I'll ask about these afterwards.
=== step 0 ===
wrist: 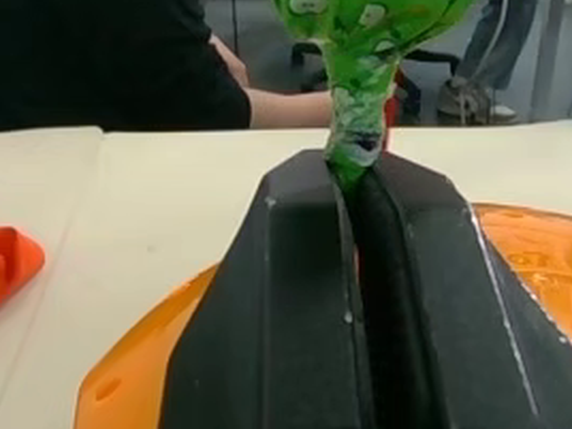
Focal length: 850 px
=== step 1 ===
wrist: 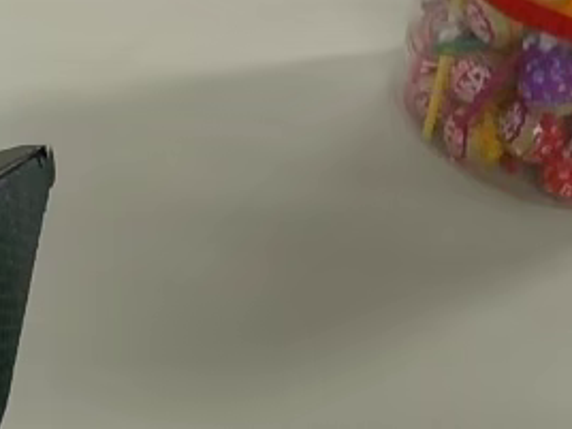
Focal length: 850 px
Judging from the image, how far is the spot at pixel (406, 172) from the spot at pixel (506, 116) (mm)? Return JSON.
{"value_mm": 43}

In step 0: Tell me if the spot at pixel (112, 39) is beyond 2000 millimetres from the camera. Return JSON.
{"value": false}

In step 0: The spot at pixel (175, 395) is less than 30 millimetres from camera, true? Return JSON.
{"value": false}

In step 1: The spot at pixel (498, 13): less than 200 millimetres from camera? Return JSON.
{"value": false}

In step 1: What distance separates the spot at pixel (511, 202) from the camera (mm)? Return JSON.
{"value_mm": 309}

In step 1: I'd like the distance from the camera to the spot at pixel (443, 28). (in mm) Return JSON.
{"value_mm": 297}

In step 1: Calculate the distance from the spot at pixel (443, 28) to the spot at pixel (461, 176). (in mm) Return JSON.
{"value_mm": 56}

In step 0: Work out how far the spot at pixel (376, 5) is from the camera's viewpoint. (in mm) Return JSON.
{"value_mm": 91}

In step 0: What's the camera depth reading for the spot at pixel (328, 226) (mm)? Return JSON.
{"value_mm": 81}

